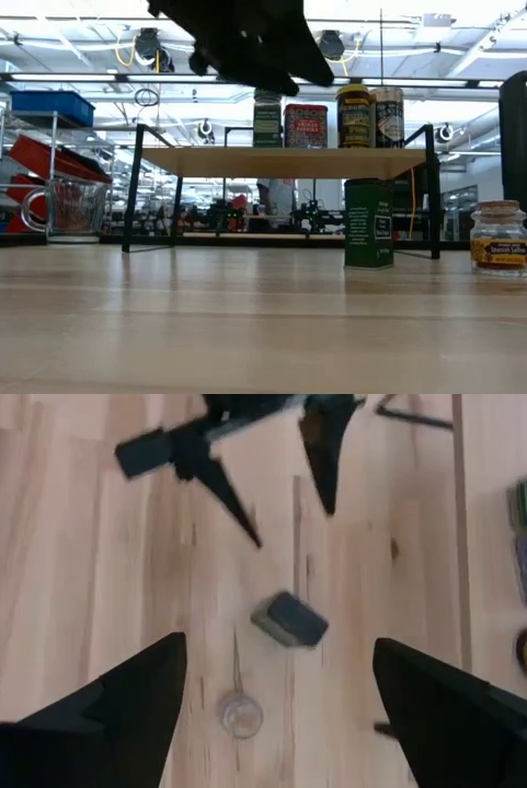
What's the distance between the gripper's fingertips and the tiny jar at (240, 715)?
a) 462 mm
b) 253 mm
b

